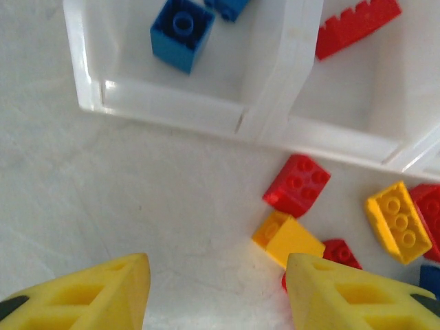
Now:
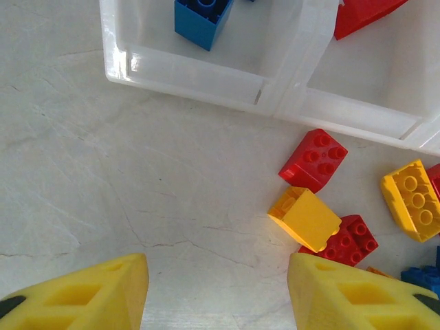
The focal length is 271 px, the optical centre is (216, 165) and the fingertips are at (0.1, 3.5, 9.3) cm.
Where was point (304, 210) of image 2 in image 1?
[287, 238]
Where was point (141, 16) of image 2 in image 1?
[118, 39]
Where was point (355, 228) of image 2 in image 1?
[339, 253]
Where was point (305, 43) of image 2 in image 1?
[285, 75]
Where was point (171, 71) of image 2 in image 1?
[149, 101]
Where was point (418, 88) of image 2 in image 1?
[399, 111]
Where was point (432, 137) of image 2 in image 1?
[414, 161]
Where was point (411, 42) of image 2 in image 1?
[392, 64]
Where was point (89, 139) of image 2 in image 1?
[65, 168]
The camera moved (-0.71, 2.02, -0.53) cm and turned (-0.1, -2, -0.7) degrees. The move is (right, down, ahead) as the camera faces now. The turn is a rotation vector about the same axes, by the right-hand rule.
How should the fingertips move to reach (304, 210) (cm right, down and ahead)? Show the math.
Same point in image 1: (287, 238)
Lens distortion: small
Corrected for the turn = (287, 238) rotated by (0.1, 2, 0.7) degrees = (296, 239)
Shift in y = 239 - 210 = 29 px
Pixels from centre = 239 - 165 = 74 px
Depth = (focal length · move down - pixels from centre · move ahead) / shift = (271 · 2.02 - 74 · (-0.53)) / 29 = (547.42 - (-39.22)) / 29 = 586.64 / 29 = 20.2 cm
Right of the camera = (x - centre x) · depth / focal length = (304 - 216) · 20.2 / 271 = 6.6 cm
Down from the camera = (y - centre y) · depth / focal length = (210 - 165) · 20.2 / 271 = 3.4 cm
From the fingertips = (right, down, depth) - fingertips = (6.6, 3.4, 20.2) - (0.1, 3.5, 9.3) = (6.5, -0.1, 10.9) cm
Is that point where the fingertips would close? no
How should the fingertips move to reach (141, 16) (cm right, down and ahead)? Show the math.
Same point in image 1: (118, 39)
Lens distortion: small
Corrected for the turn = (118, 39) rotated by (0.1, 2, 0.7) degrees = (130, 39)
Shift in y = 39 - 16 = 23 px
Pixels from centre = 39 - 165 = -126 px
Depth = (focal length · move down - pixels from centre · move ahead) / shift = (271 · 2.02 - (-126) · (-0.53)) / 23 = (547.42 - 66.78) / 23 = 480.64 / 23 = 20.9 cm
Right of the camera ≈ -5.8 cm
Down from the camera ≈ -11.7 cm
From the fingertips = (right, down, depth) - fingertips = (-5.8, -11.7, 20.9) - (0.1, 3.5, 9.3) = (-5.9, -15.2, 11.6) cm
Is that point where the fingertips would close? no
